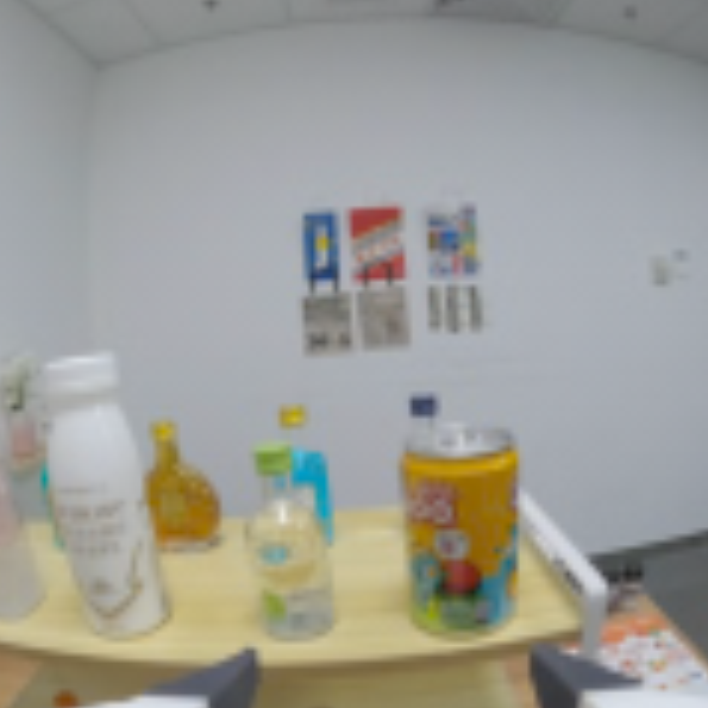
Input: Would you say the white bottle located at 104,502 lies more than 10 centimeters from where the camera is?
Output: yes
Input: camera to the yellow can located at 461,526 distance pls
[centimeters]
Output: 21.0 centimeters
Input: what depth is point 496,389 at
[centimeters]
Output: 206.6 centimeters
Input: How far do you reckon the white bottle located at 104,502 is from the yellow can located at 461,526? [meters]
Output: 0.169 meters
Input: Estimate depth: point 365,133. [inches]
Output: 78.7 inches
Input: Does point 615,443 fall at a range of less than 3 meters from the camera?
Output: yes
